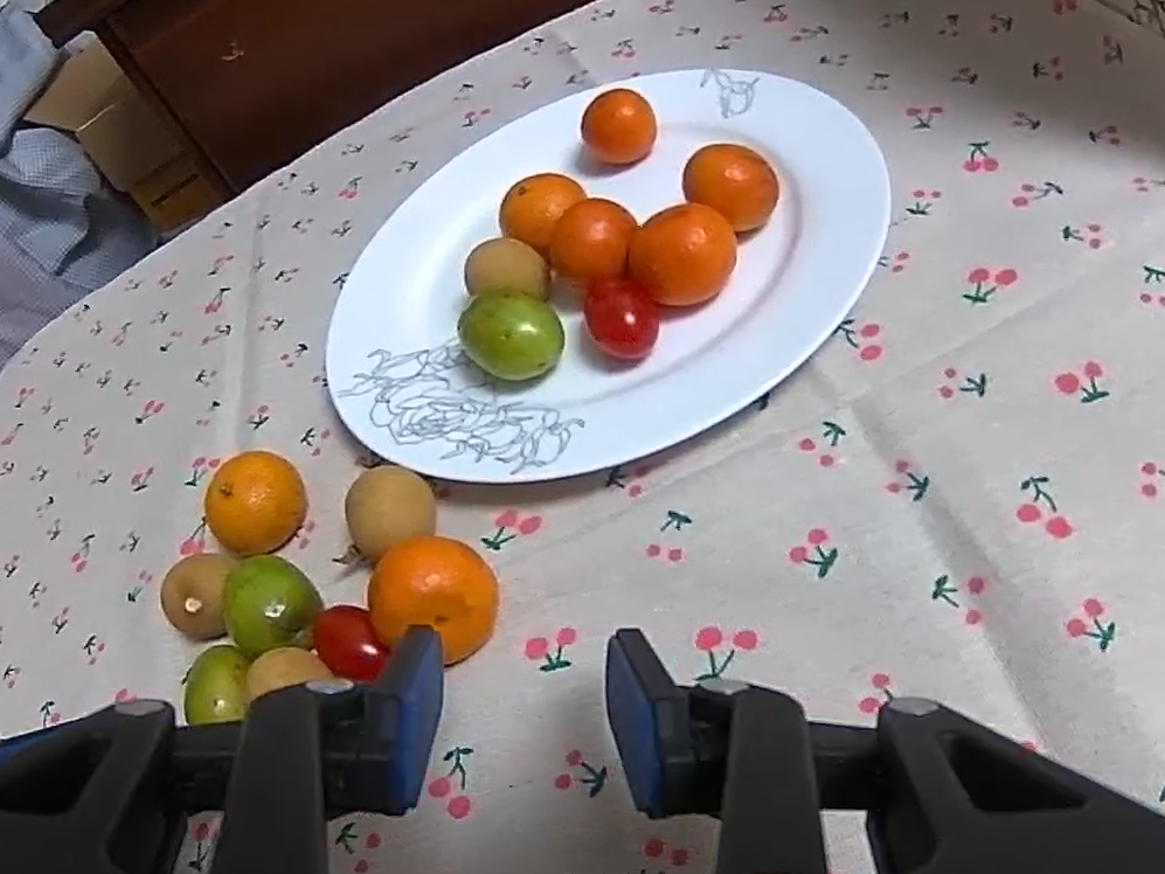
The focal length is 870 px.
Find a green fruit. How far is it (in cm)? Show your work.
Position in the image: (512, 335)
Edges: (464, 312), (557, 358)
Size in the image = √((557 - 464)² + (358 - 312)²) = 104 px
True size ≈ 3.3 cm
Depth = focal length × true size / size in the image = 870 × 3.3 / 104 = 27.6 cm
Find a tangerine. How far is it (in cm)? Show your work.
Position in the image: (680, 256)
Edges: (647, 221), (722, 288)
Size in the image = √((722 - 647)² + (288 - 221)²) = 101 px
True size ≈ 3.0 cm
Depth = focal length × true size / size in the image = 870 × 3.0 / 101 = 25.8 cm
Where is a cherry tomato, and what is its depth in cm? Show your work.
Position in the image: (622, 319)
Edges: (621, 279), (621, 359)
Size in the image = 359 - 279 = 80 px
True size ≈ 2.4 cm
Depth = focal length × true size / size in the image = 870 × 2.4 / 80 = 26.1 cm
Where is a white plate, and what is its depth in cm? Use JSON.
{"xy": [408, 393], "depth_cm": 28.2}
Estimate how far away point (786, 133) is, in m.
0.284
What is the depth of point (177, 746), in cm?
8.9
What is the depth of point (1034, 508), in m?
0.174
